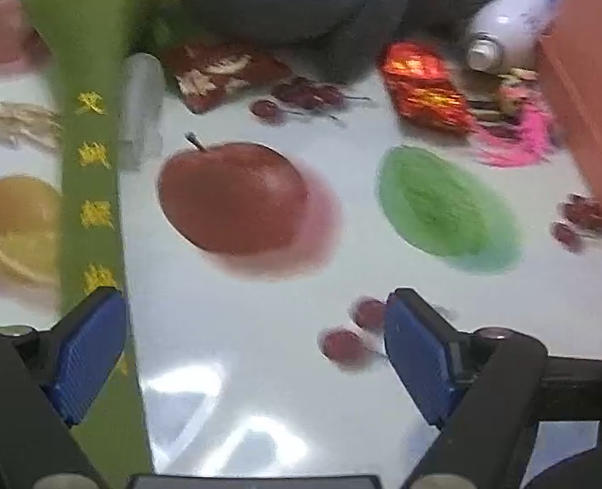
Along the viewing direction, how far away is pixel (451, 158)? Around 41.8 cm.
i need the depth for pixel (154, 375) Around 27.8 cm.
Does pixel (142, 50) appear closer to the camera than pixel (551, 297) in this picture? No.
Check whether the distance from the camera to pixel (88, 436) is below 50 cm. Yes.
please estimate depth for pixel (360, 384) Around 29.6 cm.
